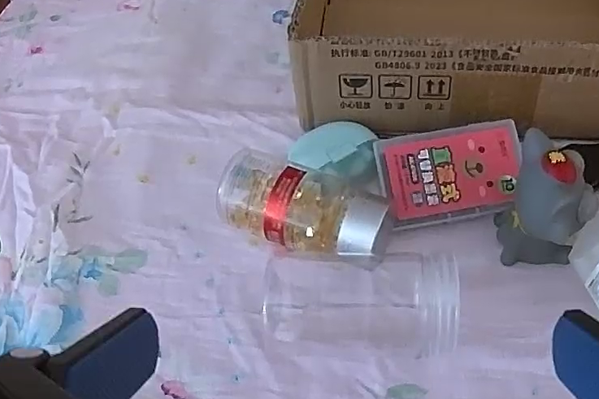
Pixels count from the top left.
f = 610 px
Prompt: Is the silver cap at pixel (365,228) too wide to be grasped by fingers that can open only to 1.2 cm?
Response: Yes.

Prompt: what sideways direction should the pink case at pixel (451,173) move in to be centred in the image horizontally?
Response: Left.

